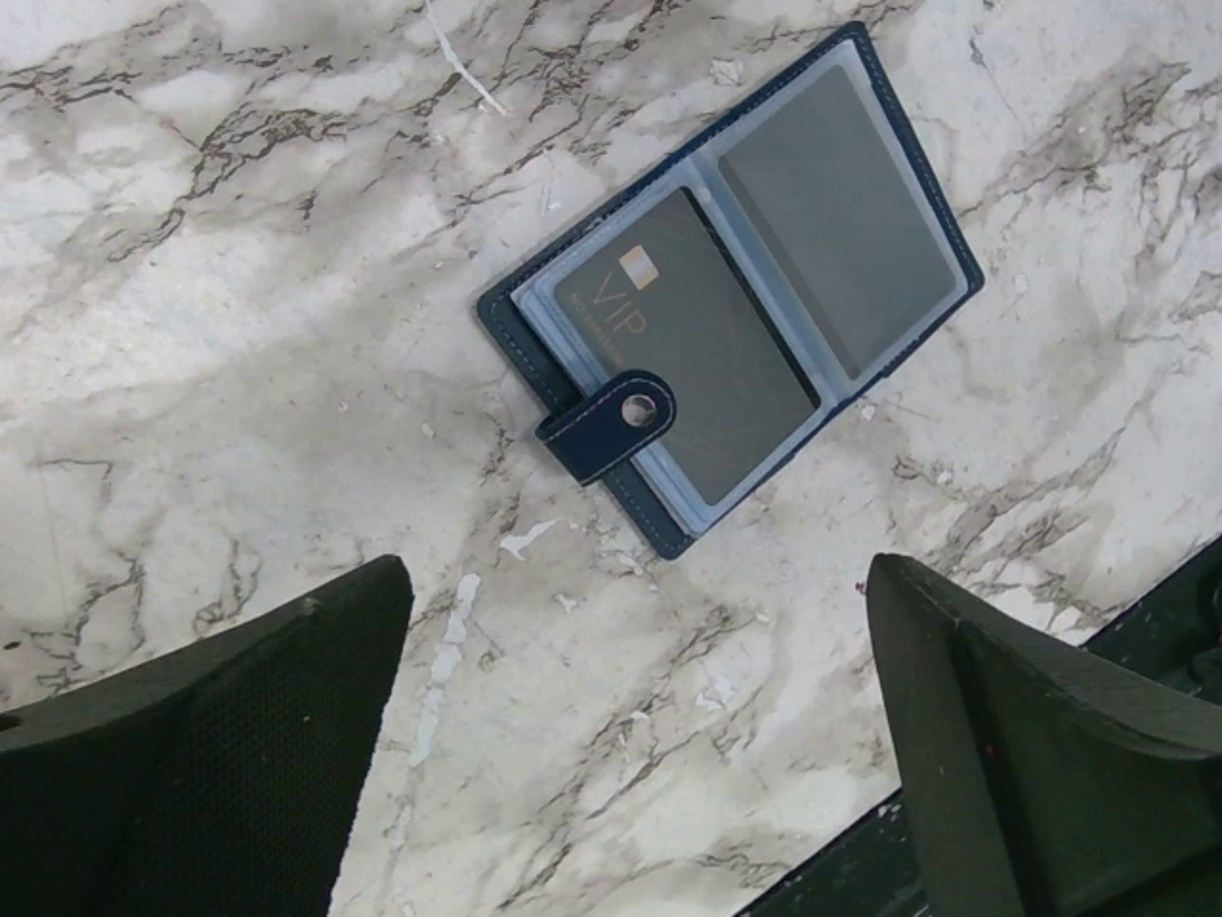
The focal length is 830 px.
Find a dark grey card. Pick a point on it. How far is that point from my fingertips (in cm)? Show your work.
Where the fingertips would meet: at (637, 572), depth ≈ 14.9 cm
Dark grey card: at (829, 201), depth ≈ 26.4 cm
Forward = object depth - fingertip depth = 26.4 - 14.9 = 11.5 cm
Right of the fingertips ≈ 5.6 cm
Down from the fingertips ≈ -10.4 cm
Distance = √(forward² + right² + down²) = √(11.5² + 5.6² + (-10.4)²) = 16.5 cm
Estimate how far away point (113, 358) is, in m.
0.206
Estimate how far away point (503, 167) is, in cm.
23.5
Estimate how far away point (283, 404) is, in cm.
22.3
